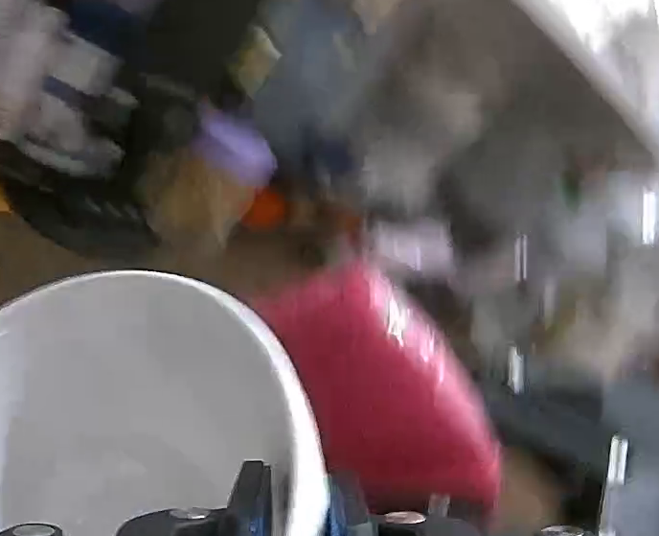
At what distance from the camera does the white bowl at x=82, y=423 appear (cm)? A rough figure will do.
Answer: 17 centimeters
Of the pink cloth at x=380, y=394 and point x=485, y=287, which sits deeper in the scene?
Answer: Point x=485, y=287
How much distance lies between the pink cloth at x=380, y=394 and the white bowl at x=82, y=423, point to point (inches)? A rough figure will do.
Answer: 4 inches
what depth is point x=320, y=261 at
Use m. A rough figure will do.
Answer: 0.51 meters
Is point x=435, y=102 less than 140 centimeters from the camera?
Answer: Yes
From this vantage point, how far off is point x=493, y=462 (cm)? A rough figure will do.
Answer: 24 centimeters
